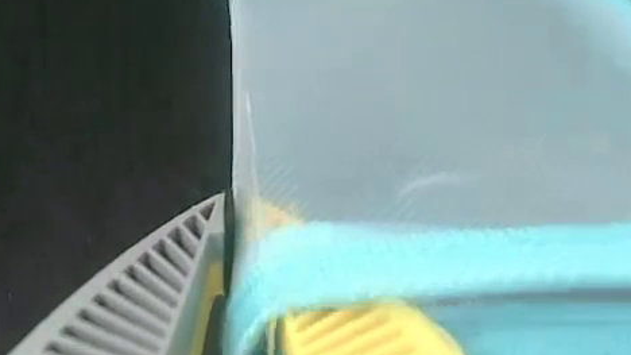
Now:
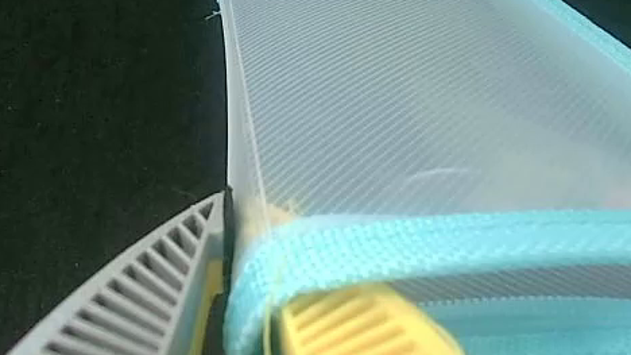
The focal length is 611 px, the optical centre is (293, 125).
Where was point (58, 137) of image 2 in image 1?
[55, 103]
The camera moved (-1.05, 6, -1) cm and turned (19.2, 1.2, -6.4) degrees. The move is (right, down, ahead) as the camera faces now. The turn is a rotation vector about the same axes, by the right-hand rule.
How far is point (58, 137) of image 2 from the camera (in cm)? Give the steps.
Same point in image 1: (55, 103)
Lens distortion: small
Corrected for the turn = (55, 103) rotated by (-19.2, -1.2, 6.4) degrees = (23, 284)
Parallax in y = 284 − 137 = 147 px
Pixels from centre = 284 − 125 = 159 px
Depth = (focal length × move down − pixels from centre × move ahead) / parallax = (611 × 6 − 159 × (-1)) / 147 = (3666 − (-159)) / 147 = 3825 / 147 = 26.0 cm
